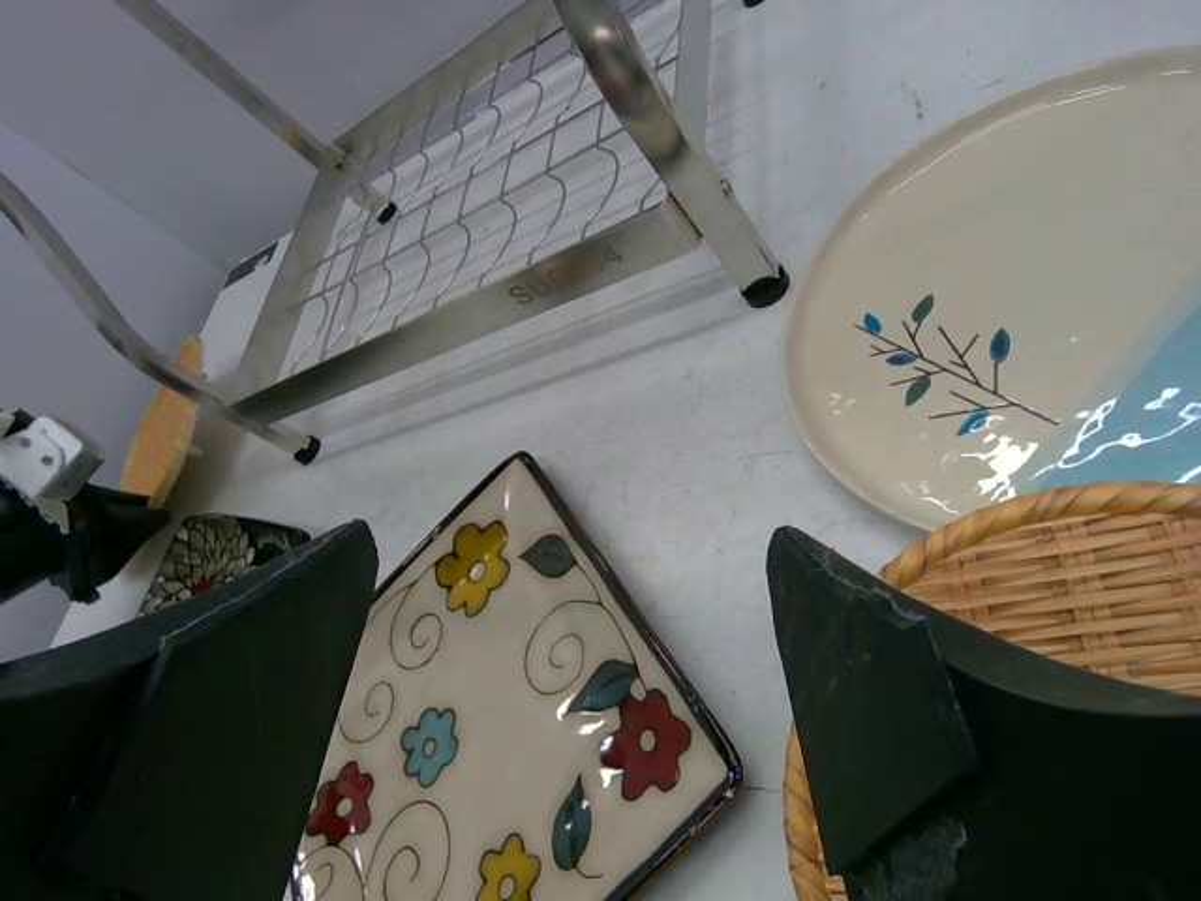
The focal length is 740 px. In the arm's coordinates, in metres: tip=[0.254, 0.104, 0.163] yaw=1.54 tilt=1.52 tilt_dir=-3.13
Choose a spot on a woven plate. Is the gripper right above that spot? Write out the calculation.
Woven plate: at (1081, 573)
Where the gripper would land: (831, 711)
Gap right in the picture ≈ 0.082 m
Gap up in the picture ≈ 0.023 m
Picture right, in the arm's axes = (cos(yaw), sin(yaw)) = (cos(1.54), sin(1.54)) = (0.031, 1.000)
Picture up, in the arm's axes = (-sin(yaw), cos(yaw)) = (-1.000, 0.031)
Move = gap right × picture right + gap up × picture up = 0.082 × (0.031, 1.000) + 0.023 × (-1.000, 0.031) = (-0.020, 0.083) m
Goal = tip + move = (0.254, 0.104) + (-0.020, 0.083) = (0.234, 0.187) m
Length of the move = √((-0.020)² + 0.083²) = 0.085 m
Lined up (within 0.02 m)? 0.085 ≥ 0.02, so no
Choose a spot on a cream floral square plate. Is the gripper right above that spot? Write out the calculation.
Cream floral square plate: at (528, 751)
Where the gripper would land: (831, 711)
Gap right in the picture ≈ -0.131 m
Gap up in the picture ≈ 0.005 m (measured parallel to the ground, though from here the point appears below the landing spot)
Picture right, in the arm's axes = (cos(yaw), sin(yaw)) = (cos(1.54), sin(1.54)) = (0.031, 1.000)
Picture up, in the arm's axes = (-sin(yaw), cos(yaw)) = (-1.000, 0.031)
Move = gap right × picture right + gap up × picture up = -0.131 × (0.031, 1.000) + 0.005 × (-1.000, 0.031) = (-0.009, -0.131) m
Goal = tip + move = (0.254, 0.104) + (-0.009, -0.131) = (0.245, -0.027) m
Length of the move = √((-0.009)² + (-0.131)²) = 0.131 m
Lined up (within 0.02 m)? 0.131 ≥ 0.02, so no
